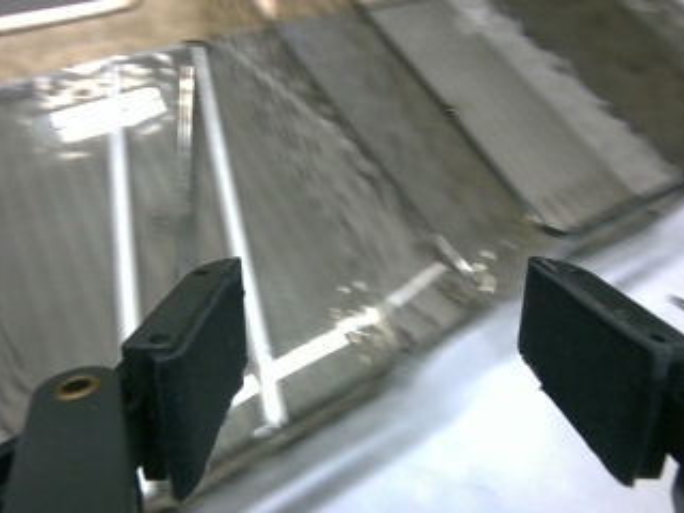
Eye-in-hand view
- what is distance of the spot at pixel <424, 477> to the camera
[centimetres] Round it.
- Approximately 19 cm.
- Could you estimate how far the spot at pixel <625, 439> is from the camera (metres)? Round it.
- Roughly 0.07 m from the viewpoint.
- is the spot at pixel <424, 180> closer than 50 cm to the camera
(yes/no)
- yes
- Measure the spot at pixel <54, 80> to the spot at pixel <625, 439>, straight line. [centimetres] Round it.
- It's about 32 cm.
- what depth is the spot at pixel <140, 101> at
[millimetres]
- That's 275 mm.
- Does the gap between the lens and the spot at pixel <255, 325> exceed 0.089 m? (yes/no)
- yes
